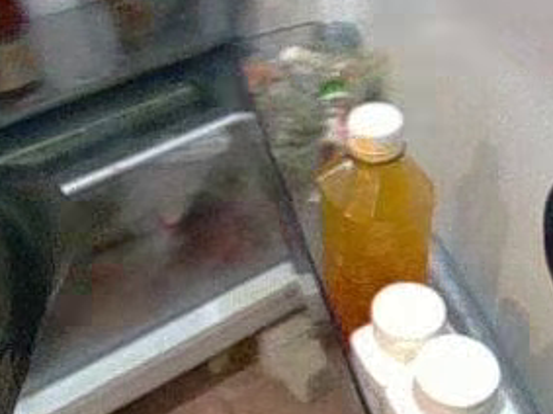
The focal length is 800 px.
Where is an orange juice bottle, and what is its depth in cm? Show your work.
Location: (376, 213)
Opposite edges: (320, 221), (432, 215)
Apparent span = sqrt((432 - 320)^2 + (221 - 215)^2) = 112 px
Physical span: about 6.4 cm
Distance from the camera = focal length * physical span / apparent span = 800 * 6.4 / 112 = 45.7 cm
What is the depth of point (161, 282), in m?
0.865
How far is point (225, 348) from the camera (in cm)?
94.9
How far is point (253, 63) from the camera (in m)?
0.671
